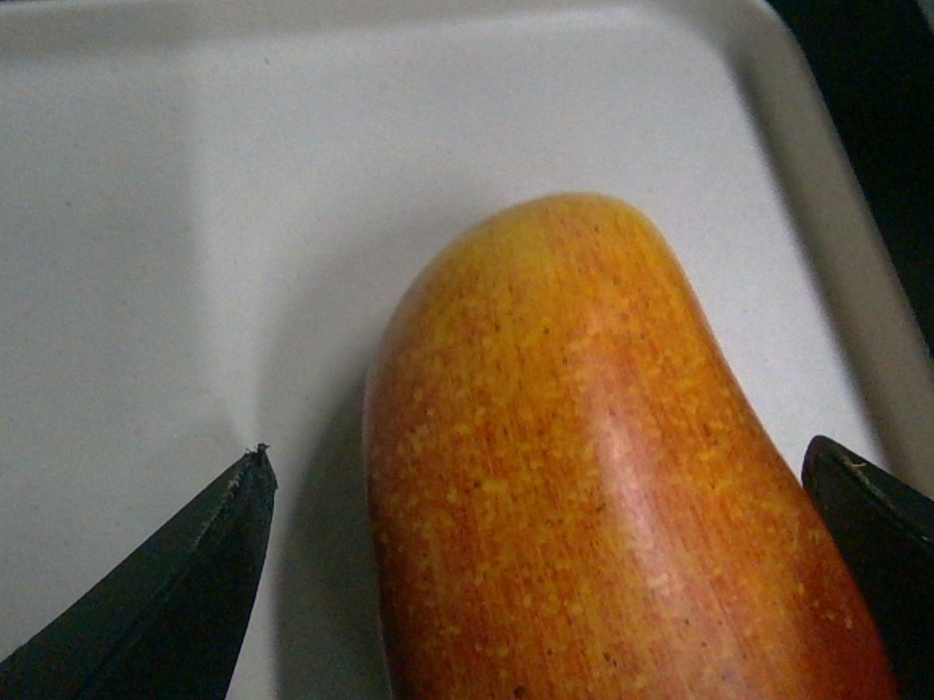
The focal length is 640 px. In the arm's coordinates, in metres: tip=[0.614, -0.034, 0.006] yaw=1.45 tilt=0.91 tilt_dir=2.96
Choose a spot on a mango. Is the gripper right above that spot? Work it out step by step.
Mango: at (590, 462)
Where the gripper would land: (533, 474)
Error right in the image ≈ 0.000 m
Error up in the image ≈ -0.004 m
Image right, in the arm's axes = (cos(yaw), sin(yaw)) = (cos(1.45), sin(1.45)) = (0.121, 0.993)
Image up, in the arm's axes = (-sin(yaw), cos(yaw)) = (-0.993, 0.121)
Move = error right × image right + error up × image up = 0.000 × (0.121, 0.993) + (-0.004) × (-0.993, 0.121) = (0.004, 0.000) m
New position = tip + move = (0.614, -0.034) + (0.004, 0.000) = (0.618, -0.034) m
Length of the move = √(0.004² + 0.000²) = 0.004 m
Lined up (within 0.02 m)? 0.004 < 0.02, so yes
